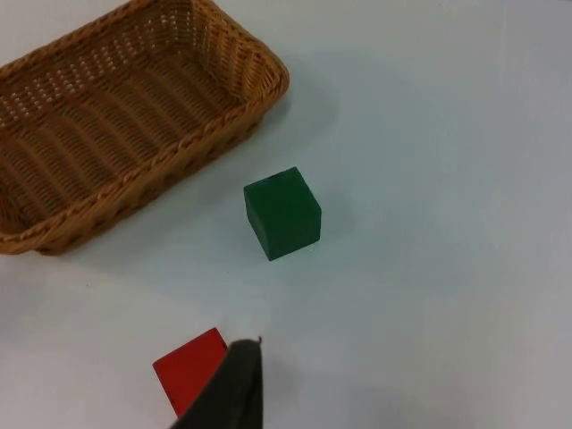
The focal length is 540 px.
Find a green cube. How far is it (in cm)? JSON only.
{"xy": [283, 213], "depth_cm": 42.5}
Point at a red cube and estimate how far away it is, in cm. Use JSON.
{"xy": [189, 368], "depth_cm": 36.7}
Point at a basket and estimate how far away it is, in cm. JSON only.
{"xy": [126, 116], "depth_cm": 53.3}
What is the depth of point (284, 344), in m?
0.421
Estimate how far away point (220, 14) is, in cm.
52.6
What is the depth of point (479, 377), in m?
0.404
